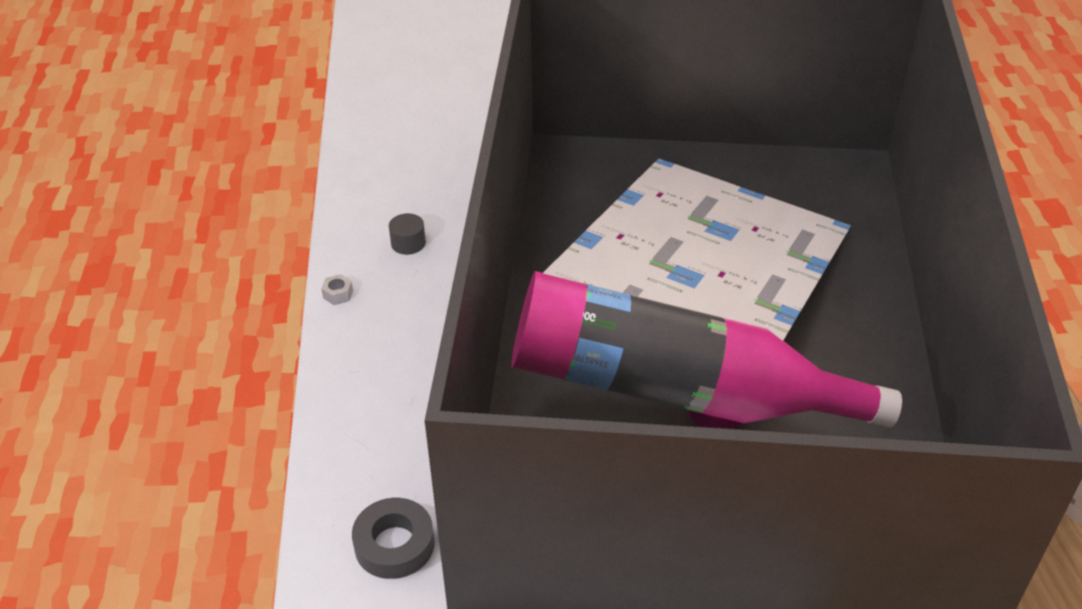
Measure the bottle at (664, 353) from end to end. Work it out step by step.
Physical size ≈ 30.6 cm
Endpoints: (520, 318), (899, 410)
Size in the image = √((899 - 520)² + (410 - 318)²) = 390 px
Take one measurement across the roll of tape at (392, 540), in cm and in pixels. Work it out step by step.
Physical size ≈ 6.5 cm
Endpoints: (388, 498), (397, 577)
Size in the image = √((397 - 388)² + (577 - 498)²) = 80 px
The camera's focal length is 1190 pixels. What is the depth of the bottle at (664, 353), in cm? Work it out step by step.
Depth = focal length × physical size / size in the image = 1190 × 30.6 / 390 = 93.4 cm
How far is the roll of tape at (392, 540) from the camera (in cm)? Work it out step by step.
Depth = focal length × physical size / size in the image = 1190 × 6.5 / 80 = 96.7 cm
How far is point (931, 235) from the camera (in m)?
1.07
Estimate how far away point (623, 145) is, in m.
1.29
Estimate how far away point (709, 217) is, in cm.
116.5
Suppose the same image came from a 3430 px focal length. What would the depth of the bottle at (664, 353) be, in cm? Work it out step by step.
Depth = focal length × physical size / size in the image = 3430 × 30.6 / 390 = 269.1 cm
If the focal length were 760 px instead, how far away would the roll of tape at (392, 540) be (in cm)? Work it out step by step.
Depth = focal length × physical size / size in the image = 760 × 6.5 / 80 = 61.8 cm
